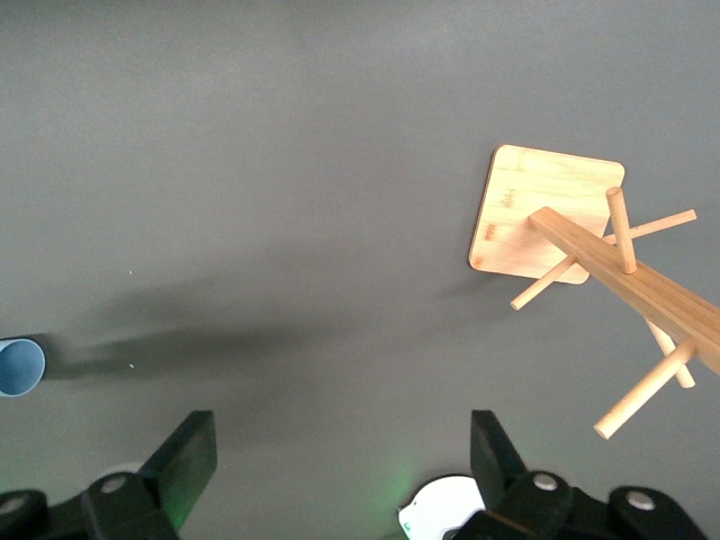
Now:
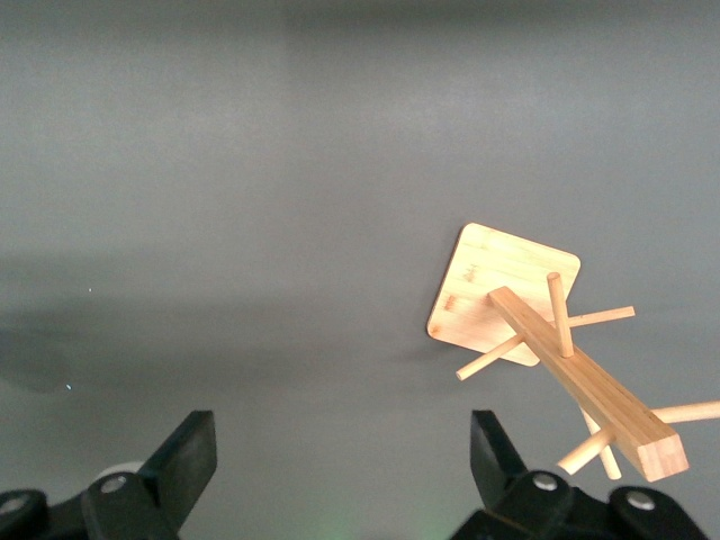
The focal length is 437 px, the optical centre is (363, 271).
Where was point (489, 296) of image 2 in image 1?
[531, 219]
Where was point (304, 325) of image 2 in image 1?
[344, 276]
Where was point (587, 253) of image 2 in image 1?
[632, 159]
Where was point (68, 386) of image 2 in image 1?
[131, 365]
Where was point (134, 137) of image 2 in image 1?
[140, 110]
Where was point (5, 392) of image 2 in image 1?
[74, 378]
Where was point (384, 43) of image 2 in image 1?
out of view
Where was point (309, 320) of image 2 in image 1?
[349, 269]
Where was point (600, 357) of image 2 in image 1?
[651, 264]
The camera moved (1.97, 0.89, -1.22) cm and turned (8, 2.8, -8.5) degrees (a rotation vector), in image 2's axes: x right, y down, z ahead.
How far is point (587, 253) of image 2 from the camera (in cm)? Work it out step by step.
Match in image 1: (632, 159)
Lens distortion: small
Corrected for the turn = (632, 159) rotated by (-8, -2.8, 8.5) degrees = (607, 261)
Shift in x = 607 − 587 = 20 px
Pixels from centre = 607 − 363 = 244 px
Depth = (focal length × move right − pixels from centre × move ahead) ÷ shift = (437 × 1.97 − 244 × (-1.22)) ÷ 20 = (860.89 − (-297.68)) ÷ 20 = 1158.57 ÷ 20 = 57.9 cm
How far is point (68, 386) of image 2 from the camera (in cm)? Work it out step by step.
Match in image 1: (131, 365)
Lens distortion: small
Corrected for the turn = (131, 365) rotated by (-8, -2.8, 8.5) degrees = (77, 395)
Shift in x = 77 − 68 = 9 px, too small to triangulate
Estimated depth ≈ 61.5 cm
